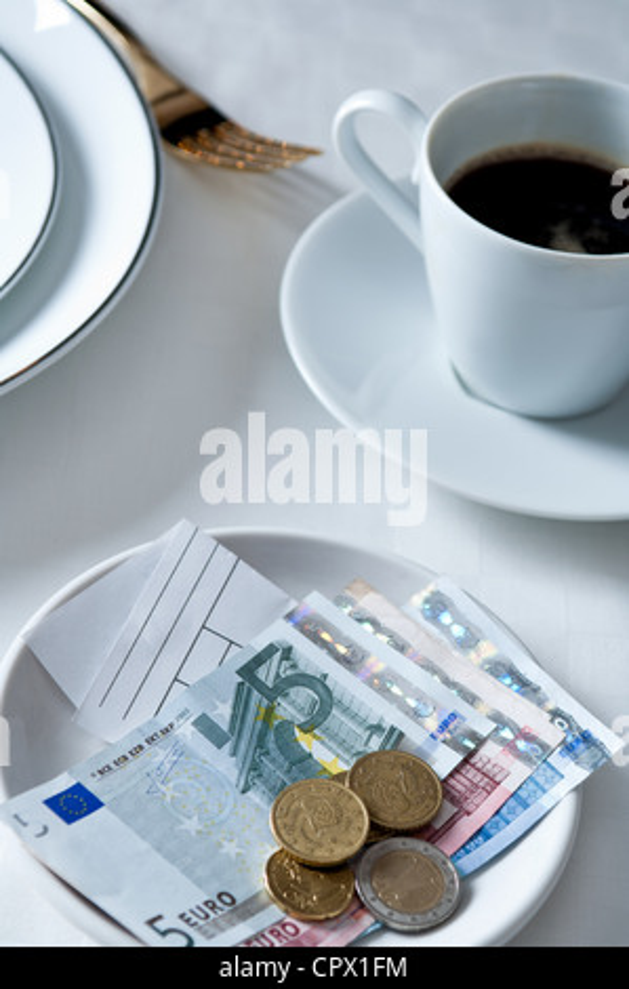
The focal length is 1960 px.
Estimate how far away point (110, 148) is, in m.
0.593
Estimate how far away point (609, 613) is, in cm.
52.2
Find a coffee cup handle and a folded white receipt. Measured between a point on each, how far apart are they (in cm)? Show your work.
Coffee cup handle: at (367, 160), depth ~ 56.8 cm
Folded white receipt: at (152, 628), depth ~ 49.6 cm
Difference in the image plane ~ 14.2 cm
Depth difference = 56.8 - 49.6 = 7.2 cm
Total distance = sqrt(difference in the image plane**2 + depth difference**2) = sqrt(14.2**2 + 7.2**2) = 15.9 cm
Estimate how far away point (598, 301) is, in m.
0.519
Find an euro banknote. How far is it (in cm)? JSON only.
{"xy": [535, 691], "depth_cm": 49.0}
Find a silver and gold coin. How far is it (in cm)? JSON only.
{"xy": [407, 884], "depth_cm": 44.8}
